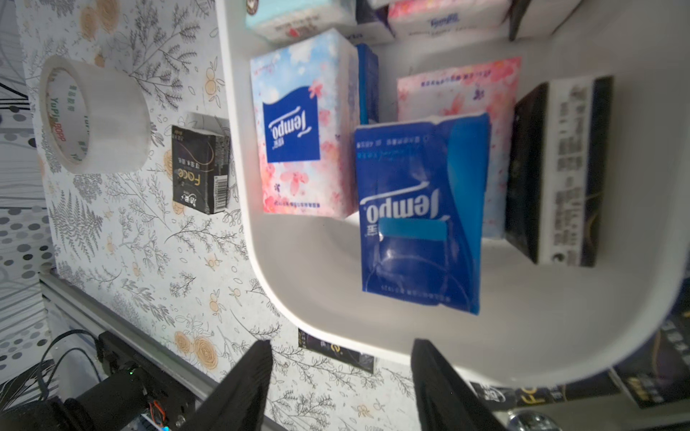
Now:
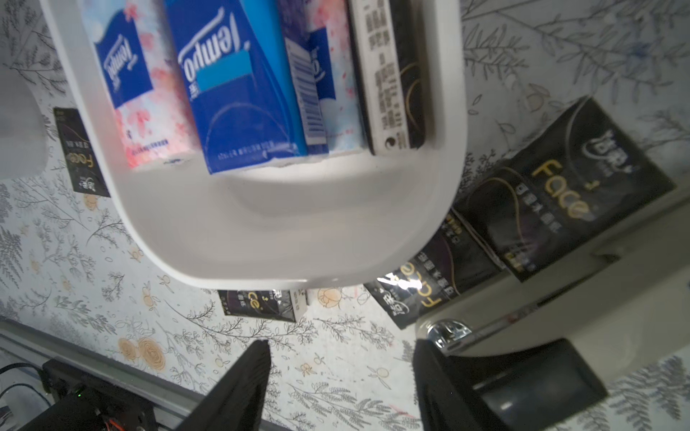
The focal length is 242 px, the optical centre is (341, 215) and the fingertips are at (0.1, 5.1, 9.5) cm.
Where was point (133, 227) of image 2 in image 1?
[257, 263]
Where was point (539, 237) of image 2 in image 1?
[675, 373]
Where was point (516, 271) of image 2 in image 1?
[639, 398]
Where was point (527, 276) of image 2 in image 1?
[649, 405]
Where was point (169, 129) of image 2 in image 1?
[324, 196]
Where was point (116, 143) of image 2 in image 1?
[257, 188]
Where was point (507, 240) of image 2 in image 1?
[635, 365]
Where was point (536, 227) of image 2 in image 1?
[675, 364]
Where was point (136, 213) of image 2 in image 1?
[263, 251]
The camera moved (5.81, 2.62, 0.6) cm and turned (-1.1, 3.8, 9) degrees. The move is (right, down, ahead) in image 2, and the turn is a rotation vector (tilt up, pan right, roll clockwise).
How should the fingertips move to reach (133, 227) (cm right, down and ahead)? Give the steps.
Same point in image 1: (257, 263)
Lens distortion: small
With the camera's turn undone = (257, 263) rotated by (1.1, -3.8, -9) degrees = (247, 273)
Shift in x = 247 − 133 = 114 px
Pixels from centre = 247 − 341 = -94 px
Depth = (focal length × move right − pixels from centre × move ahead) ÷ shift = (242 × 5.81 − (-94) × 0.6) ÷ 114 = (1406.02 − (-56.4)) ÷ 114 = 1462.42 ÷ 114 = 12.8 cm
Right of the camera = (x − centre x) × depth ÷ focal length = (133 − 341) × 12.8 ÷ 242 = -11.0 cm
Down from the camera = (y − centre y) × depth ÷ focal length = (227 − 215) × 12.8 ÷ 242 = 0.6 cm
From the fingertips = (right, down, depth) − fingertips = (-11.0, 0.6, 12.8) − (0.1, 5.1, 9.5) = (-11.1, -4.5, 3.3) cm
Between the fingers? no
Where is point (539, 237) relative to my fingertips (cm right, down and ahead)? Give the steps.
Same point in image 1: (675, 373)
Lens distortion: small
With the camera's turn undone = (675, 373) rotated by (1.1, -3.8, -9) degrees = (647, 306)
Shift in x = 647 − 539 = 108 px
Pixels from centre = 647 − 341 = 306 px
Depth = (focal length × move right − pixels from centre × move ahead) ÷ shift = (242 × 5.81 − 306 × 0.6) ÷ 108 = (1406.02 − 183.6) ÷ 108 = 1222.42 ÷ 108 = 11.3 cm
Right of the camera = (x − centre x) × depth ÷ focal length = (539 − 341) × 11.3 ÷ 242 = 9.2 cm
Down from the camera = (y − centre y) × depth ÷ focal length = (237 − 215) × 11.3 ÷ 242 = 1.0 cm
From the fingertips = (right, down, depth) − fingertips = (9.2, 1.0, 11.3) − (0.1, 5.1, 9.5) = (9.1, -4.1, 1.8) cm
Between the fingers? no
